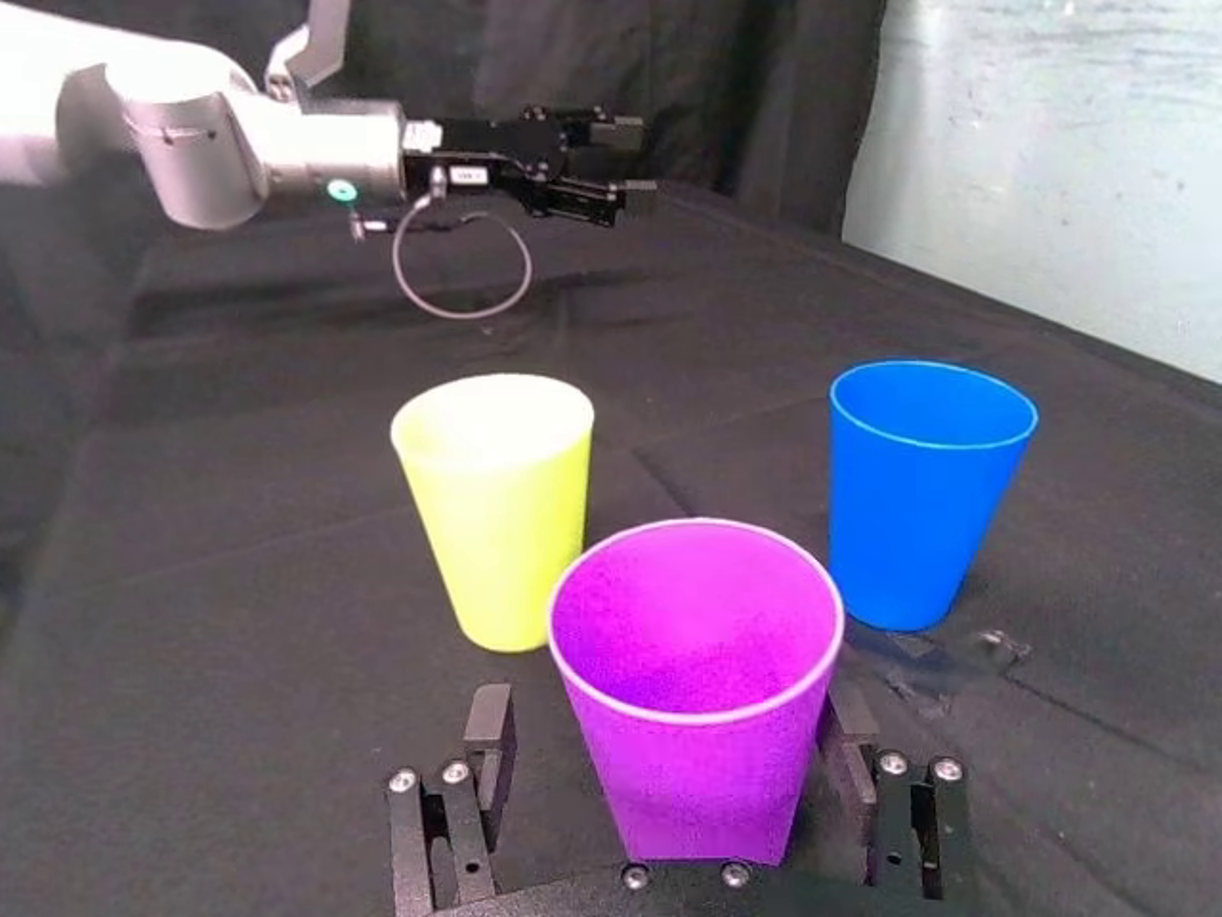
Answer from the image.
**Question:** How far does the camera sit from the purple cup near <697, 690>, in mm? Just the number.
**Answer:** 191

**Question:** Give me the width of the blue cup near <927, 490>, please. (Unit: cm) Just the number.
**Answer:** 5.4

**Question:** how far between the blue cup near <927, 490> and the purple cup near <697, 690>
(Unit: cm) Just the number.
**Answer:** 9.5

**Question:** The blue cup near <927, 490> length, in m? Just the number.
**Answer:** 0.094

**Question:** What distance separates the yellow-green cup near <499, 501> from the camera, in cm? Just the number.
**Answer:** 21.7

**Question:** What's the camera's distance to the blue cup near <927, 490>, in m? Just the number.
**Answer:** 0.226

